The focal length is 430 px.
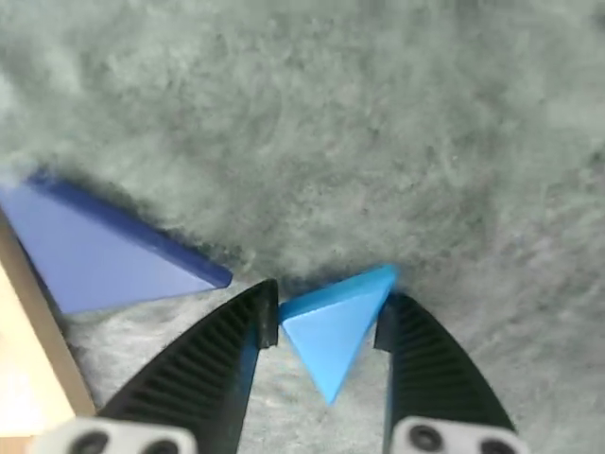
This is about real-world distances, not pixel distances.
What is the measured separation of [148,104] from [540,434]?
15.7 centimetres

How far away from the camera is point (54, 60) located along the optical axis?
0.099 meters

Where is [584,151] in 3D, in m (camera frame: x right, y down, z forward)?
(0.066, -0.018, 0.103)

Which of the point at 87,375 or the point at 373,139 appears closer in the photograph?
the point at 373,139

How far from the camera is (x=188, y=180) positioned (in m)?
0.110

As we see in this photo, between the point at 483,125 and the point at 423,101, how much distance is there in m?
0.016

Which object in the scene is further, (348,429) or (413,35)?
(348,429)

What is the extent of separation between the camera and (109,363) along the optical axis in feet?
0.447

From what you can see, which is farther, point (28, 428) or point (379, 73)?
point (28, 428)

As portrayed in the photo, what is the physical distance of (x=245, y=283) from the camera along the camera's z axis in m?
0.122

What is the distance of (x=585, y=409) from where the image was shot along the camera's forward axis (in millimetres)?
137

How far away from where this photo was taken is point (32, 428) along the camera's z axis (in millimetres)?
147

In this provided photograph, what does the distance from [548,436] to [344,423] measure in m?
0.069

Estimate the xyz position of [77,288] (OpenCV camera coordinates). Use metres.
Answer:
(-0.066, 0.017, 0.121)

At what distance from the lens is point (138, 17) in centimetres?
9.5

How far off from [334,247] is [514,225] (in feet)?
0.156

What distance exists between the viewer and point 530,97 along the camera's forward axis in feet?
0.323

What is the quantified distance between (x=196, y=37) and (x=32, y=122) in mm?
47

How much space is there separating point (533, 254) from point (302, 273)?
0.063 metres

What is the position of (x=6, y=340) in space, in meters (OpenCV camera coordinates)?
(-0.092, 0.034, 0.128)

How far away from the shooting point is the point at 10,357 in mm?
133
